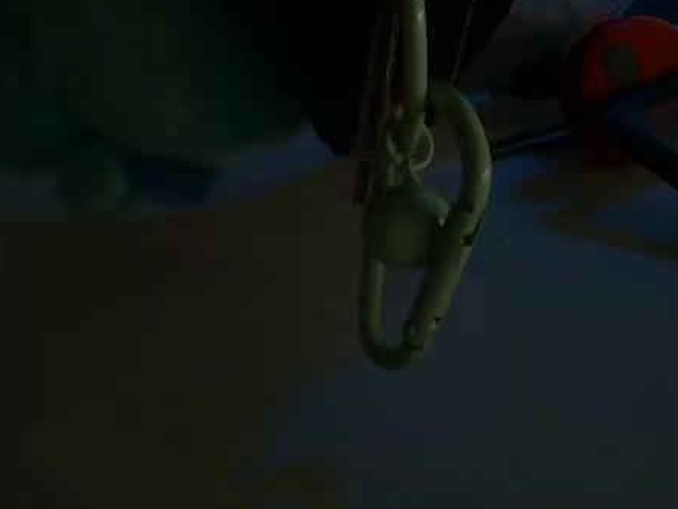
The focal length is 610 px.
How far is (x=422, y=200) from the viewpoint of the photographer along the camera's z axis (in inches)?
3.14

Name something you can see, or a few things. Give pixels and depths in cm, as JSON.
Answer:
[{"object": "green carabiner", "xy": [411, 227], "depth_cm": 7.9}]

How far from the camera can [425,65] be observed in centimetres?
7.0

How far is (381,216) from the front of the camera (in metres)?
0.081

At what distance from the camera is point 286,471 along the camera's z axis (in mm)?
113

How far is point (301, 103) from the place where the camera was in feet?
0.297

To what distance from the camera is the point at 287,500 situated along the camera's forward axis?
0.357ft
